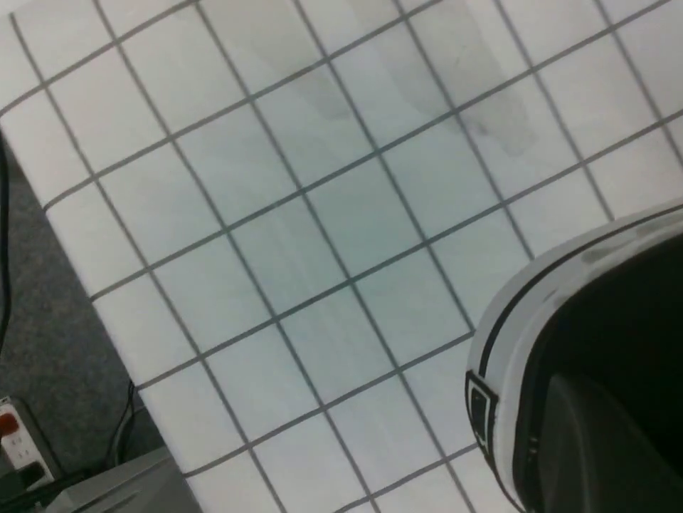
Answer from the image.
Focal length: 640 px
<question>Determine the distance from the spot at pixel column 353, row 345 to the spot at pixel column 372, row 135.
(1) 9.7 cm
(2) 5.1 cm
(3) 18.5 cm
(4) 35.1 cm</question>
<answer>1</answer>
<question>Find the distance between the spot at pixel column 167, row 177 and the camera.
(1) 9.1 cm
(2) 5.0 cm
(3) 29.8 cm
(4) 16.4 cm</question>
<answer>3</answer>
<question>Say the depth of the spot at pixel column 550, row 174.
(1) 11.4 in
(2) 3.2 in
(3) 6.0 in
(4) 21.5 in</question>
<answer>1</answer>
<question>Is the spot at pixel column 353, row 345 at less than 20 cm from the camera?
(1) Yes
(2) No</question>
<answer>2</answer>
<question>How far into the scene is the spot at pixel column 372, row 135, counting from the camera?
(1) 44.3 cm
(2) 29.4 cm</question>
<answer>2</answer>
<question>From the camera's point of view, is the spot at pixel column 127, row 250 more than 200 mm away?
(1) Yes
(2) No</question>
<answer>1</answer>
